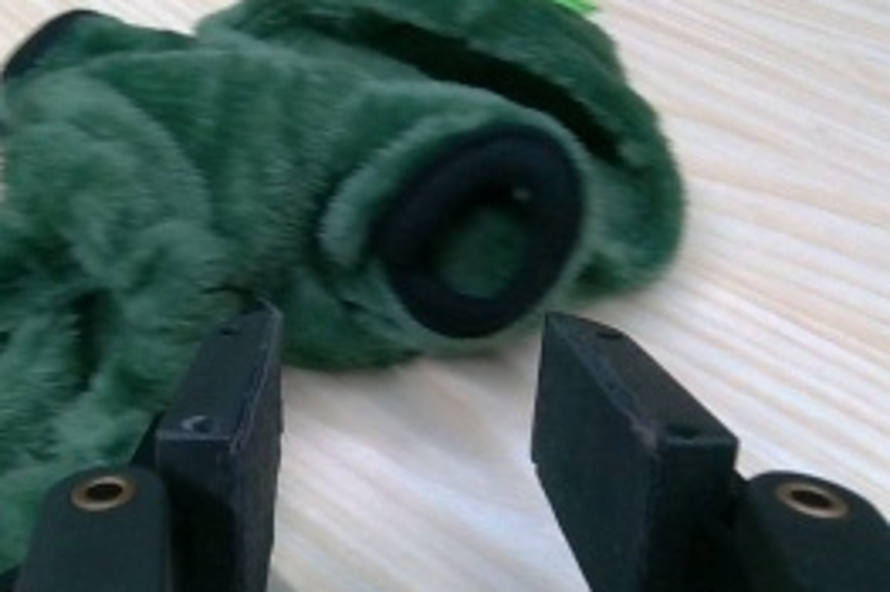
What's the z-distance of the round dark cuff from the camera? 0.163 m
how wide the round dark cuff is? 0.046 m
